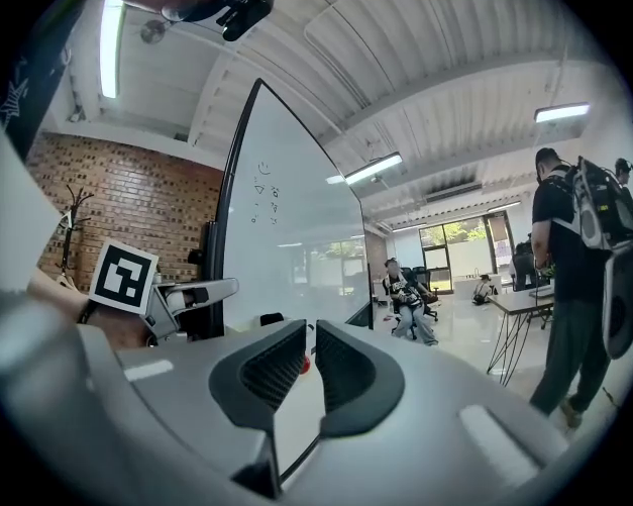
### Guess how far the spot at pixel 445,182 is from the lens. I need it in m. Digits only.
2.33

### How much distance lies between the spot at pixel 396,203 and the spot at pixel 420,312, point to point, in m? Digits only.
2.71

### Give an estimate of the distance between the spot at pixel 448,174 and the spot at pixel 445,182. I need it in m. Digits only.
0.28

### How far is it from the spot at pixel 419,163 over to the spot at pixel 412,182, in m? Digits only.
0.36

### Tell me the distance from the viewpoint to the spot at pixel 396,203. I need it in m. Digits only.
3.35

